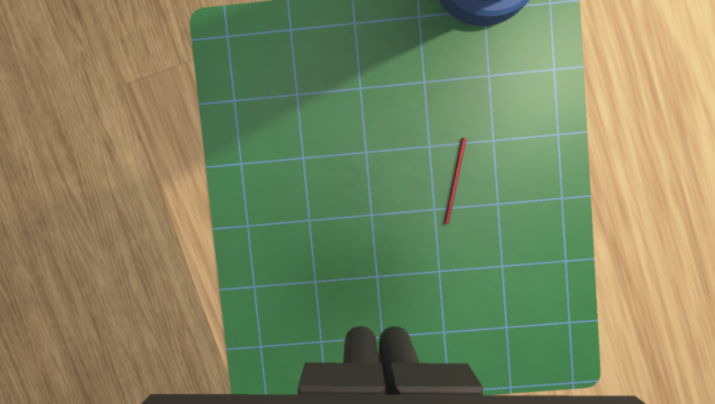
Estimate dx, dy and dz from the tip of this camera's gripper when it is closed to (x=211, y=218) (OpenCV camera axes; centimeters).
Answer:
(-14.2, -4.7, 16.4)

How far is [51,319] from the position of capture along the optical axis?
3.641ft

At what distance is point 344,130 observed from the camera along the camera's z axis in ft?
0.97

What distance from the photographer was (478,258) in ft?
0.99

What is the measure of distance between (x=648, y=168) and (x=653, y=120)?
4.2 cm

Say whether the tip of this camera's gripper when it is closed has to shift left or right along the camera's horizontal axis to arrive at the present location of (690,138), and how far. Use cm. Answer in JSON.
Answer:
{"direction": "right", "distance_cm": 28.4}

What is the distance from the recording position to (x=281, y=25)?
0.29 m

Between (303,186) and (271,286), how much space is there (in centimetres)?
9.7

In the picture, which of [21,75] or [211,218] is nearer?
[211,218]

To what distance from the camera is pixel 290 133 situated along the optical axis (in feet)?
0.98

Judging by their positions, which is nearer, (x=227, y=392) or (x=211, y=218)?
(x=211, y=218)

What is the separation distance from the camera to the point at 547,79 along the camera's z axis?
291 millimetres

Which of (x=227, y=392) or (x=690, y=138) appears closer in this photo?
(x=690, y=138)

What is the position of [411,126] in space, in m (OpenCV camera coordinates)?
(0.048, -0.067, 0.296)

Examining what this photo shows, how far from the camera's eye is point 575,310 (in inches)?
11.85

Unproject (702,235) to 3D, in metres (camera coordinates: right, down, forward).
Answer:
(0.307, 0.030, 0.297)

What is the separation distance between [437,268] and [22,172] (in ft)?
4.63

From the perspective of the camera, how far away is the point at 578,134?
0.29 meters

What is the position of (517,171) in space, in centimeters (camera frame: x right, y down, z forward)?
(14.1, -2.7, 29.6)

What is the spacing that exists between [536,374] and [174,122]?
0.40 meters

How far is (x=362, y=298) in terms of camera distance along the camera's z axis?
0.30m

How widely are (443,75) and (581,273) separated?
8.48 inches

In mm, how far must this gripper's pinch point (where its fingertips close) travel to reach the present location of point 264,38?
272

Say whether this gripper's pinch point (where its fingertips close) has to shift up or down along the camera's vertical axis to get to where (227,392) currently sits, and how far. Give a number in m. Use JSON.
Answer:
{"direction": "down", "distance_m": 0.572}

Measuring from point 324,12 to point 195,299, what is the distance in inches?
41.92
